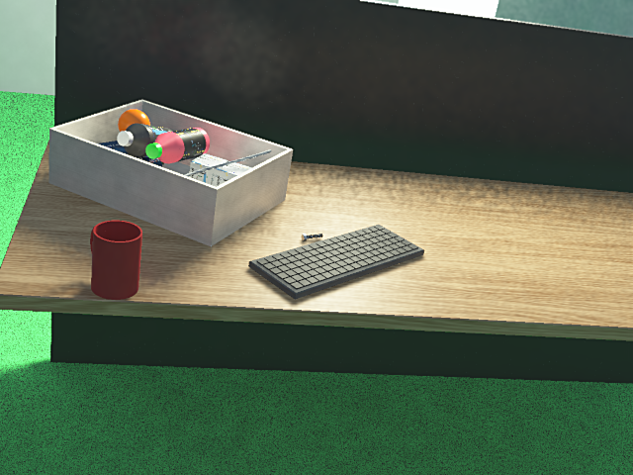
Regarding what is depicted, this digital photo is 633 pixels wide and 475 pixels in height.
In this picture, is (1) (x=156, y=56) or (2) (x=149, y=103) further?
(1) (x=156, y=56)

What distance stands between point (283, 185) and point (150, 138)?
29.9 centimetres

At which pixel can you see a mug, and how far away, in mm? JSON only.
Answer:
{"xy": [116, 259], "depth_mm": 1282}

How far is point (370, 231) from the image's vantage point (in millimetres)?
1668

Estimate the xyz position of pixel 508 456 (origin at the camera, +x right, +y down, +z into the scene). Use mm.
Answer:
(556, 633, 2320)

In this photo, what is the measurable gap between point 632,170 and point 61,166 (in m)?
1.63

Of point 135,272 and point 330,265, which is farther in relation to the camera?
point 330,265

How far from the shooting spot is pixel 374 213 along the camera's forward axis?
5.887 feet

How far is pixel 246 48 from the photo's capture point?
6.651 feet

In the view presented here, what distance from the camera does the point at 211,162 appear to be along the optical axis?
5.496 ft

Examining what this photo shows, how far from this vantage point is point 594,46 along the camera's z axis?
2169mm

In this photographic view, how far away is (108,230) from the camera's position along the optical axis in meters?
1.33

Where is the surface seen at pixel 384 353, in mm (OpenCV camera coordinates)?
(215, 368, 2544)

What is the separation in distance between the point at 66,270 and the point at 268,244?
0.39 m

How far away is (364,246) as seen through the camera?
1602 millimetres

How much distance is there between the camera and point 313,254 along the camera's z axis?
1533 mm

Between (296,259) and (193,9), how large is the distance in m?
0.80

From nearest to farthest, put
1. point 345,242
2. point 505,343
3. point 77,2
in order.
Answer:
point 345,242
point 77,2
point 505,343
